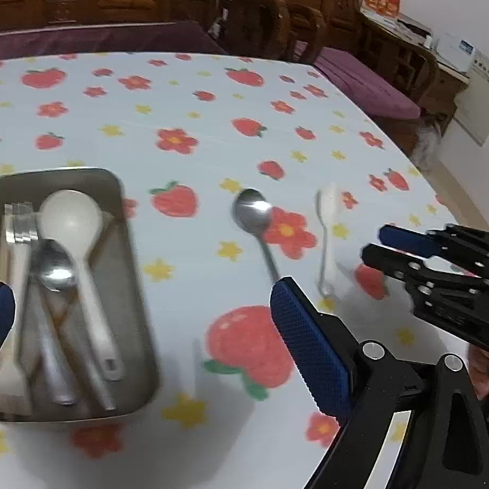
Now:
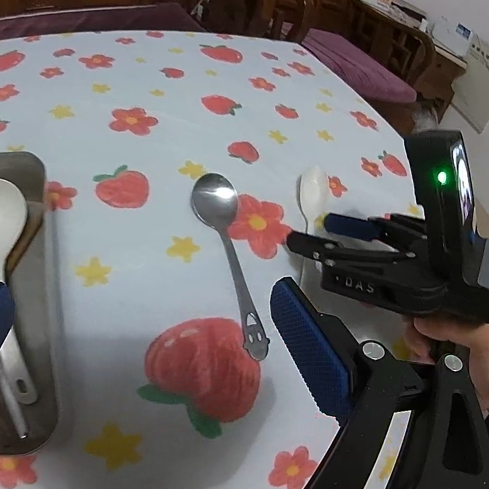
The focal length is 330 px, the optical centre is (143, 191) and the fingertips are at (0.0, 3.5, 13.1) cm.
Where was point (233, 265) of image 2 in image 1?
[269, 265]
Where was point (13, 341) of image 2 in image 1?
[102, 327]
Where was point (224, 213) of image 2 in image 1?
[261, 223]
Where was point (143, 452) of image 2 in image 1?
[208, 415]
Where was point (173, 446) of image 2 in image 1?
[231, 408]
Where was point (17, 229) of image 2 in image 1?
[93, 235]
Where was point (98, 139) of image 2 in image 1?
[148, 156]
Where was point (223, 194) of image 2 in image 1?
[260, 207]
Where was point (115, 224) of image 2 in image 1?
[172, 231]
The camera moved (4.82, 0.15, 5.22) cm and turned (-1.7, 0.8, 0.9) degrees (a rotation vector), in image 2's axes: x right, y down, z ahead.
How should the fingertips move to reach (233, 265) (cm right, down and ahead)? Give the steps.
Same point in image 1: (269, 265)
Lens distortion: too large to triangulate
Estimated depth ~ 24.9 cm
Right of the camera ~ 7.1 cm
Down from the camera ~ 5.8 cm
Offset = (right, down, depth) - fingertips = (7.1, 5.8, 24.9) - (0.0, 3.5, 13.1) = (7.1, 2.3, 11.8) cm
Between the fingers? no
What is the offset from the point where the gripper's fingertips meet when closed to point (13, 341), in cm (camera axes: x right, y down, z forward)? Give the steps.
Same point in image 1: (102, 327)
Lens distortion: too large to triangulate
Estimated depth ~ 18.6 cm
Right of the camera ~ -8.5 cm
Down from the camera ~ 9.7 cm
Offset = (right, down, depth) - fingertips = (-8.5, 9.7, 18.6) - (0.0, 3.5, 13.1) = (-8.5, 6.2, 5.5) cm
Between the fingers? no
